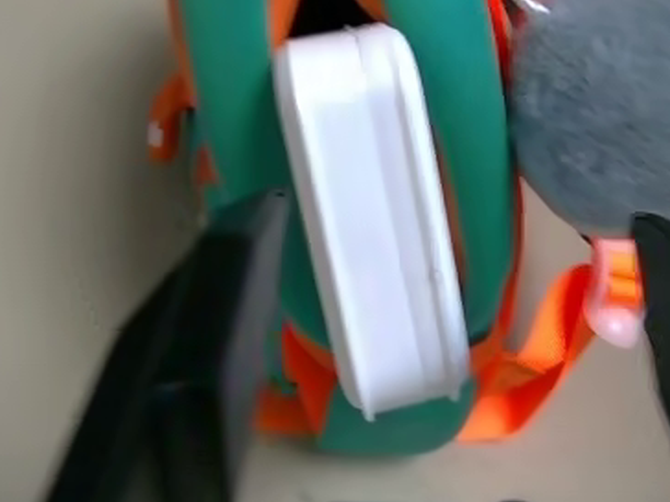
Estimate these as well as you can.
Camera distance of the surface at (103, 232), in inches? Return JSON.
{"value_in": 13.8}

What's the distance to the surface at (615, 274) from the camera position, in inches? Return JSON.
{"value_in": 10.9}

What depth does the camera see the surface at (494, 278) at, in inches? Return JSON.
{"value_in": 7.8}

Which one's nearer, the surface at (275, 54) or the surface at (621, 495)? Return JSON.
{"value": "surface at (275, 54)"}

Please report the distance between the lens and the surface at (387, 151). Report lengths in inches. Return JSON.
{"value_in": 6.2}

